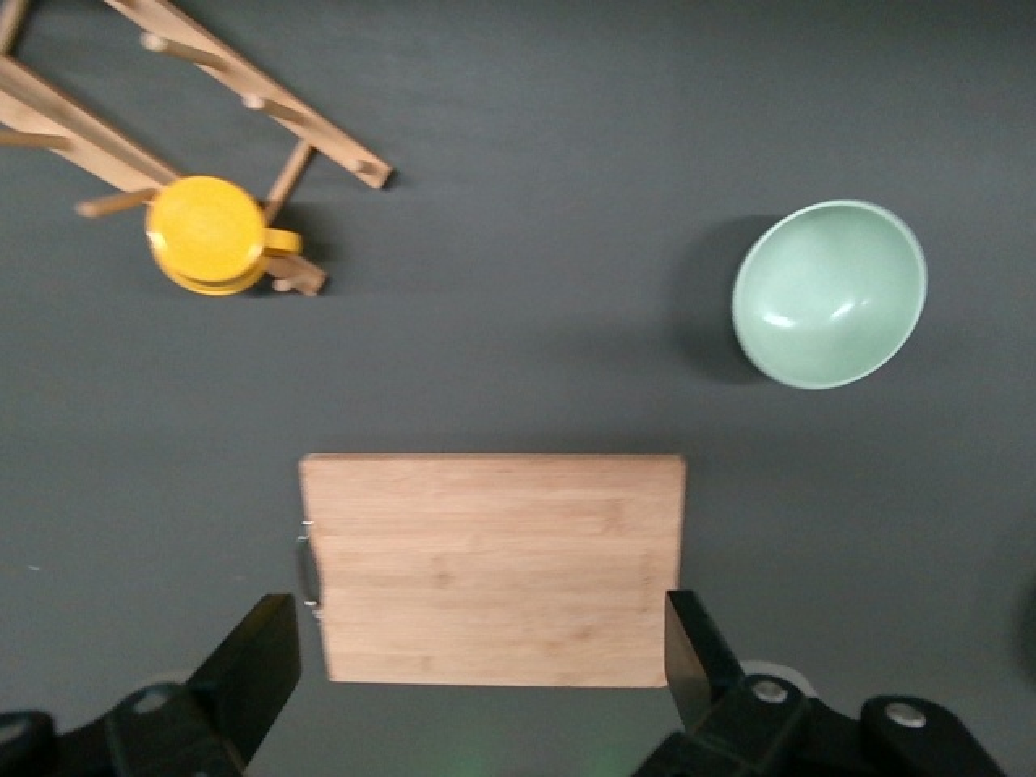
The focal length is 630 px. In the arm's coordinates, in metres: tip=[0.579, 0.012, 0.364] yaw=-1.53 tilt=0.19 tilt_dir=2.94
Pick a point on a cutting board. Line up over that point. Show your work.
Cutting board: at (473, 570)
Going straight down, the gripper lands at: (530, 348)
Error right in the picture ≈ -0.055 m
Error up in the picture ≈ -0.202 m
Picture right, in the arm's axes = (cos(yaw), sin(yaw)) = (cos(-1.53), sin(-1.53)) = (0.041, -0.999)
Picture up, in the arm's axes = (-sin(yaw), cos(yaw)) = (0.999, 0.041)
Move = error right × picture right + error up × picture up = -0.055 × (0.041, -0.999) + (-0.202) × (0.999, 0.041) = (-0.204, 0.047) m
Target = tip + move = (0.579, 0.012) + (-0.204, 0.047) = (0.375, 0.059) m
Distance to move = √((-0.204)² + 0.047²) = 0.209 m
Lined up already (within 0.02 m)? 0.209 ≥ 0.02, so no
